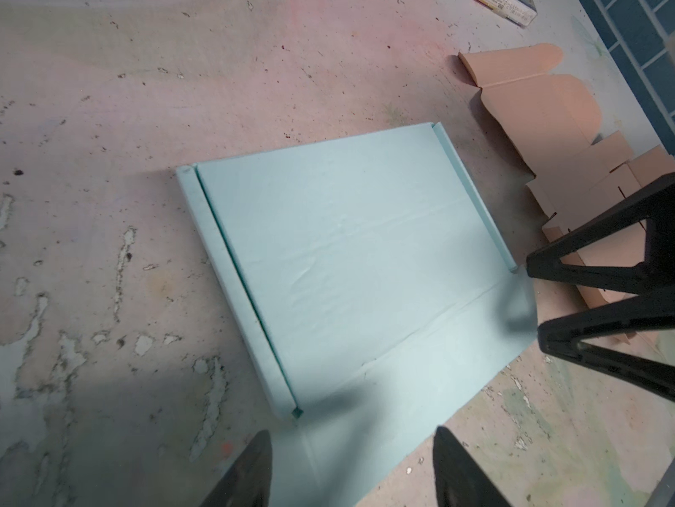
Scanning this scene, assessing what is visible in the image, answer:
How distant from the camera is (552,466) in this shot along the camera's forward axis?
0.582 feet

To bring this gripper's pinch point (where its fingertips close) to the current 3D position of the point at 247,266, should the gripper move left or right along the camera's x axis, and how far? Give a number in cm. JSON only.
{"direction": "left", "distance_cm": 3.9}

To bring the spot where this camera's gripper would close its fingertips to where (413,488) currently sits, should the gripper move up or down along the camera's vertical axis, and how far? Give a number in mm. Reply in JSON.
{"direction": "down", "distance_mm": 61}

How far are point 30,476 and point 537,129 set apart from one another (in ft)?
1.48

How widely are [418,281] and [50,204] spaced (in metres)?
0.17

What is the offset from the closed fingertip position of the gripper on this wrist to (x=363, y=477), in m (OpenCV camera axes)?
(0.006, 0.023, 0.014)

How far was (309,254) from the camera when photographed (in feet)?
0.41

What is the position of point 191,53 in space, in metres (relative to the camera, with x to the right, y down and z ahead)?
(-0.091, -0.117, 0.195)

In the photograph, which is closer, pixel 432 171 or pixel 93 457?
pixel 93 457

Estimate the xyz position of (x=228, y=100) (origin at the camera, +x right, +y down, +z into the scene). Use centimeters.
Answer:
(-6.9, -8.9, 19.1)

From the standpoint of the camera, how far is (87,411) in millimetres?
116

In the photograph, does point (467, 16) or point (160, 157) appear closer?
point (160, 157)

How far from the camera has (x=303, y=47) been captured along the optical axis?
9.12 inches

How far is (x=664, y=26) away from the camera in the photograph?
486mm

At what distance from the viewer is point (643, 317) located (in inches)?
4.15

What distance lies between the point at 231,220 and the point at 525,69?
41.1 centimetres

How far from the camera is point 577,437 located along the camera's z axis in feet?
0.63

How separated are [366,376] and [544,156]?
31.8 cm

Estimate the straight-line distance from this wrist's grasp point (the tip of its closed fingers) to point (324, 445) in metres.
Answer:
0.02

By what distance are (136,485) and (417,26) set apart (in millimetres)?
388

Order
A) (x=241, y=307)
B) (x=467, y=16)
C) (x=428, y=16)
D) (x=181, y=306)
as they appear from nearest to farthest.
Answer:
1. (x=241, y=307)
2. (x=181, y=306)
3. (x=428, y=16)
4. (x=467, y=16)

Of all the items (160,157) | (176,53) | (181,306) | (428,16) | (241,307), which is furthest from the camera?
(428,16)

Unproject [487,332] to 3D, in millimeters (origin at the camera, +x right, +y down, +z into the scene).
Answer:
(80, 40, 145)

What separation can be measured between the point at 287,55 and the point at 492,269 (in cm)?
20.2

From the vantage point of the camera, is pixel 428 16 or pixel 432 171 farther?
pixel 428 16

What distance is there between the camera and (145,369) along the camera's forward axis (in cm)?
12.7

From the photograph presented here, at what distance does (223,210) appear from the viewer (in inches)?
4.72
